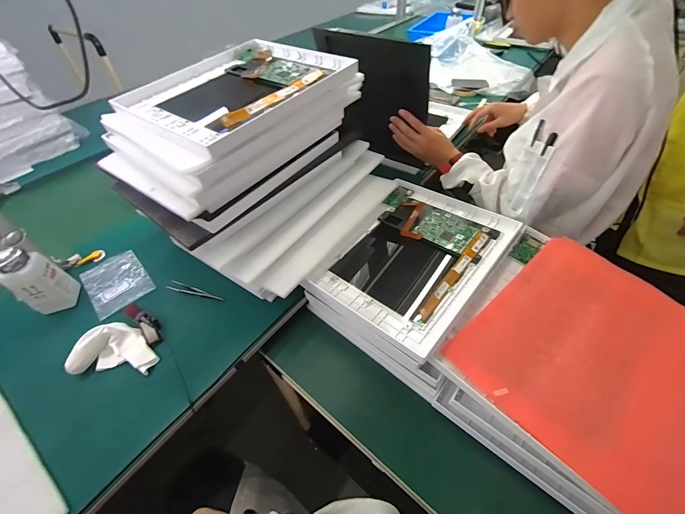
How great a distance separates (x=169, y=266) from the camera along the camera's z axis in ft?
1.946

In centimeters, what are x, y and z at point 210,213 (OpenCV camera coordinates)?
(-18.6, -6.1, 43.5)

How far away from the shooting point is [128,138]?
0.472 m

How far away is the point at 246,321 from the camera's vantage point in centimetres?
51.3

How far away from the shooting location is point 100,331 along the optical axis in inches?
18.67

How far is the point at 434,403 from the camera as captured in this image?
0.433 meters

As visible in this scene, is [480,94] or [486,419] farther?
[480,94]

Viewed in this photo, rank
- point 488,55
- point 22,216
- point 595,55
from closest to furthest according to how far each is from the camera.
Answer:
point 595,55, point 22,216, point 488,55

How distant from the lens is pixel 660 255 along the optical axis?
0.681 metres

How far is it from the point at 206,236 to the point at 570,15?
27.09 inches

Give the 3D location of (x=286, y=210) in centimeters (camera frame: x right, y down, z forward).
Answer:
(-9.5, -7.8, 52.1)

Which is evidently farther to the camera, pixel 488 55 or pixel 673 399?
pixel 488 55

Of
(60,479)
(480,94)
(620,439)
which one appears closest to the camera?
(620,439)

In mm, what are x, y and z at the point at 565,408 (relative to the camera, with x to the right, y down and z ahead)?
(262, 178, 363)

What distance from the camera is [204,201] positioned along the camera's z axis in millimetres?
403

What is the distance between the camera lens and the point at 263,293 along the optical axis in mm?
525

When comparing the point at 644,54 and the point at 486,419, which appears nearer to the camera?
the point at 486,419

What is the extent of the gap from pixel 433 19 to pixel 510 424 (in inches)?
63.54

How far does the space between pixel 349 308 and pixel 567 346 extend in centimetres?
29.2

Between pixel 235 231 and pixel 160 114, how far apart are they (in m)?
0.209

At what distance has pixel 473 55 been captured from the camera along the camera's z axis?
43.95 inches

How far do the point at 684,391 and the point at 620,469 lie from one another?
127 millimetres

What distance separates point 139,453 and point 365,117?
720 millimetres
